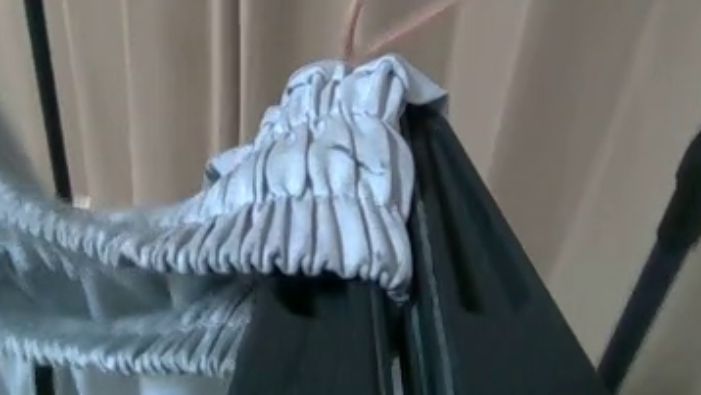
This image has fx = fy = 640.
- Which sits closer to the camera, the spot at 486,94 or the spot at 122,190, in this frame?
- It looks like the spot at 486,94 is nearer.
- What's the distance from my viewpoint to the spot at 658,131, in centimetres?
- 64 cm or so.
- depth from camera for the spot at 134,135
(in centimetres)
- It's 102 cm away.
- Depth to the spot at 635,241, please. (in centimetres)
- The depth is 73 cm.
